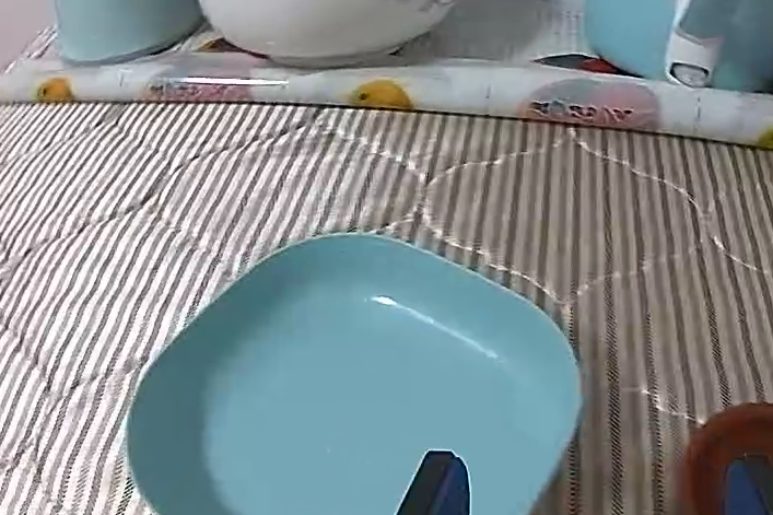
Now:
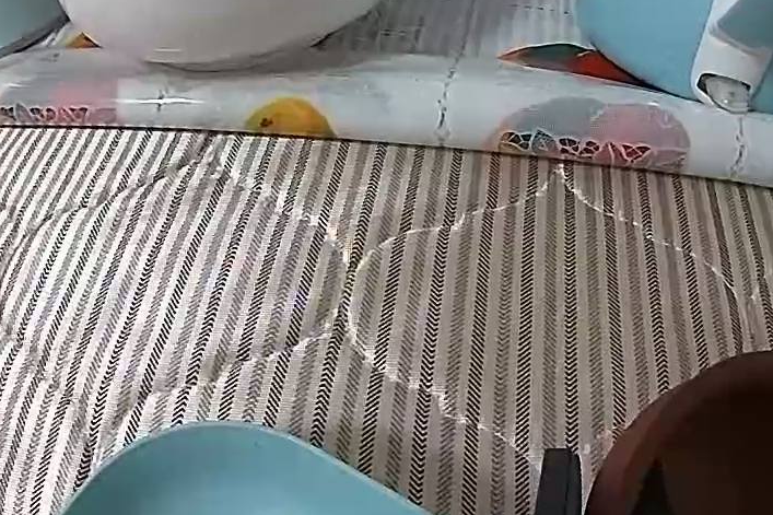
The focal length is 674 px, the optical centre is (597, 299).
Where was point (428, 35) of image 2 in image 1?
[475, 48]
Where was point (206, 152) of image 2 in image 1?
[317, 118]
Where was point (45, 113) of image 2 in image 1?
[190, 90]
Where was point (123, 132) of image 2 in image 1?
[252, 106]
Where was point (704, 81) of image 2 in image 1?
[673, 69]
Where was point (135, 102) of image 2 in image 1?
[264, 83]
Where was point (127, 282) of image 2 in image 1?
[263, 193]
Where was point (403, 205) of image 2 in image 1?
[461, 149]
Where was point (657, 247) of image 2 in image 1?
[639, 177]
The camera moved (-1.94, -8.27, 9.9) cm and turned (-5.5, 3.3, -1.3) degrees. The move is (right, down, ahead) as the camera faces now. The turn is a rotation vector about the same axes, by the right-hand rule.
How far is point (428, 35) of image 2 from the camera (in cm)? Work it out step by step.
Match in image 1: (475, 48)
Lens distortion: too large to triangulate
Depth by eye ≈ 31.7 cm
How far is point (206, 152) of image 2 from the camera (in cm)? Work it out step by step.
Match in image 1: (317, 118)
Lens distortion: too large to triangulate
Depth by eye ≈ 24.3 cm
